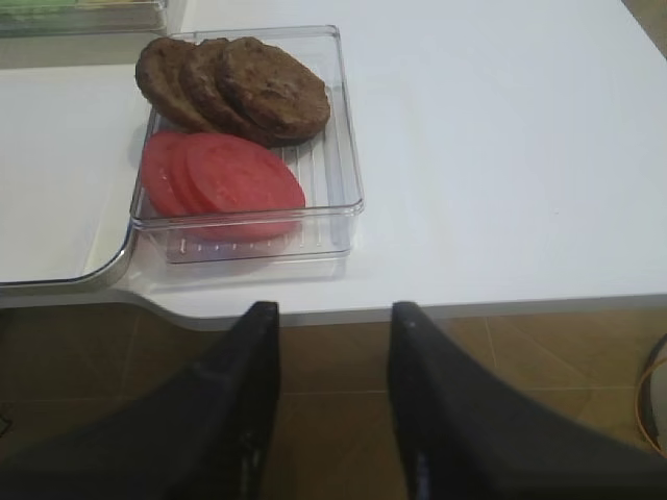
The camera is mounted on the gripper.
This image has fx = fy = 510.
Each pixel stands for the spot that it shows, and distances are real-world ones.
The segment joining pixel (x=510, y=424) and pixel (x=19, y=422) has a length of 1.225 meters.
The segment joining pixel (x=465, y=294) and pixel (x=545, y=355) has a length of 0.922 meters.
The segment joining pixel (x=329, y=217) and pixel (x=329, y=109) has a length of 0.114 meters.
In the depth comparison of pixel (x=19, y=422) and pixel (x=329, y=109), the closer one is pixel (x=329, y=109).
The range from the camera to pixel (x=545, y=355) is 1.120 meters.
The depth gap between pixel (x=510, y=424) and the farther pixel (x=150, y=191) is 0.240 meters.
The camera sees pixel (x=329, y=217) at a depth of 0.304 meters.
